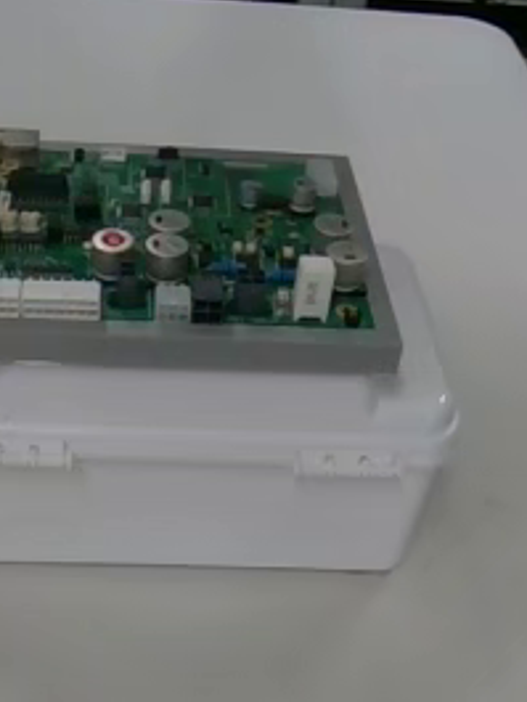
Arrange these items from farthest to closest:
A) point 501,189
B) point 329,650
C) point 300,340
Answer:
1. point 501,189
2. point 329,650
3. point 300,340

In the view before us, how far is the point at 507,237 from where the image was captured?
33.17 inches

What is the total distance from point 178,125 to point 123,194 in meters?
0.428

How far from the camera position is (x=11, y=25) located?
3.467ft

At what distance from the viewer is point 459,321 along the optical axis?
74.0 centimetres

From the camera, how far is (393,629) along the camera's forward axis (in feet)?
1.671

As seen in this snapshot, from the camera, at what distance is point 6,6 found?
109.2 cm

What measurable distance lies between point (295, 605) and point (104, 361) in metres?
0.172

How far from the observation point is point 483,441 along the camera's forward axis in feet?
2.097

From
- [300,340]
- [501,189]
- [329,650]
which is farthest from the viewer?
[501,189]

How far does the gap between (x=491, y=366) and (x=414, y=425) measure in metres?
0.255

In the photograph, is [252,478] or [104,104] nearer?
[252,478]

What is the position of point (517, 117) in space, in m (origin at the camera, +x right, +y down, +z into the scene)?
(0.234, -0.211, 1.021)

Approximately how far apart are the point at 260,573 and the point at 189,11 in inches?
29.88

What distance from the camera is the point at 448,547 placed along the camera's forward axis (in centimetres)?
56.2

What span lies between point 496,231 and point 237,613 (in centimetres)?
44.8

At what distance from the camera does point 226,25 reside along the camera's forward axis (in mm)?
1117

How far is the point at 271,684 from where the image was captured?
47.3 centimetres

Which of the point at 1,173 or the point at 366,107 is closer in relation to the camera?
the point at 1,173

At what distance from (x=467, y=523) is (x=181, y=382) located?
216 mm

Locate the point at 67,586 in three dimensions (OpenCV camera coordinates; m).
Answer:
(-0.098, 0.118, 0.505)

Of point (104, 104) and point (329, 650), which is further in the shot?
point (104, 104)

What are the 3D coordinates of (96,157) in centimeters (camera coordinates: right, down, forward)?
(-8.2, -9.2, 52.7)
